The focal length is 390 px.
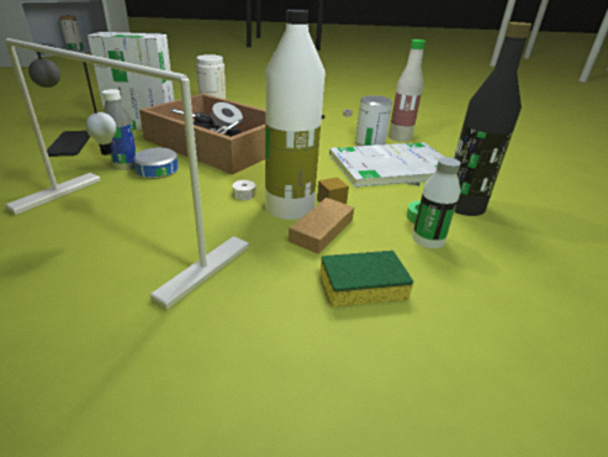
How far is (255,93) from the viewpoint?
4.407 feet

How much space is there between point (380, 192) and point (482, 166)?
0.185m

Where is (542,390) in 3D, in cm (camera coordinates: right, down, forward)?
(24.2, 16.5, 42.1)

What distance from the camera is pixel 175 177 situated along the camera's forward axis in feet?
2.557

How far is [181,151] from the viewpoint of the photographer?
86.8 cm

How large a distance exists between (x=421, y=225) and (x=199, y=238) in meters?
0.333

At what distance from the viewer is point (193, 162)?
17.57 inches

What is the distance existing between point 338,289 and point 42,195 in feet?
1.809

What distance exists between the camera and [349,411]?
385 millimetres

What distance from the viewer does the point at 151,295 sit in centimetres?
48.4

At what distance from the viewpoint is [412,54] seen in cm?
91.3

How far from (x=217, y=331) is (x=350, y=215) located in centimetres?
30.6

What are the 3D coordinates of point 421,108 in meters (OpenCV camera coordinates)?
(0.371, -0.385, 1.271)

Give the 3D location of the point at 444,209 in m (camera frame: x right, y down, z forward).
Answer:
(0.203, -0.028, 0.583)

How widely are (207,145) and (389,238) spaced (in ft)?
1.386

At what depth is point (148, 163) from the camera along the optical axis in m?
0.749

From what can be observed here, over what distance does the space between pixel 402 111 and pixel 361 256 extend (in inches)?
22.00

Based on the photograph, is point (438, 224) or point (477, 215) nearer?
point (438, 224)

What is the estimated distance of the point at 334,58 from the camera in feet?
6.387
